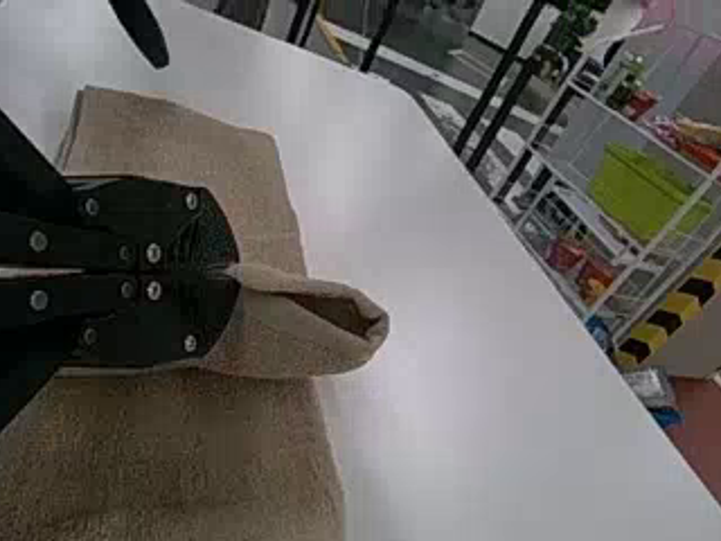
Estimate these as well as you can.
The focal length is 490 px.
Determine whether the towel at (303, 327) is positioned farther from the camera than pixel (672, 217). Nope
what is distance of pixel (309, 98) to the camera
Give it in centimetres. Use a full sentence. The scene depth at pixel (309, 98) is 70.6 centimetres.
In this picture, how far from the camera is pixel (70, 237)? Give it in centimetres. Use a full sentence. The estimated depth of pixel (70, 237) from the camera is 13.7 centimetres.
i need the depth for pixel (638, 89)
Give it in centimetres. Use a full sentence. Relative to the camera, pixel (638, 89) sits at a depth of 166.9 centimetres.
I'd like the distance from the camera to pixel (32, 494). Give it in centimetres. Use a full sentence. From the viewpoint of this photo, pixel (32, 494) is 19.4 centimetres away.
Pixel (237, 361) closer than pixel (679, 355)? Yep
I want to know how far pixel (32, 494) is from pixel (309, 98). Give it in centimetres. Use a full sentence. Going straight from pixel (32, 494) to pixel (309, 98) covers 61.1 centimetres.
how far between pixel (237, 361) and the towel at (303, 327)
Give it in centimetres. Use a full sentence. In the real scene, pixel (237, 361) and the towel at (303, 327) are separated by 3.6 centimetres, point to point.
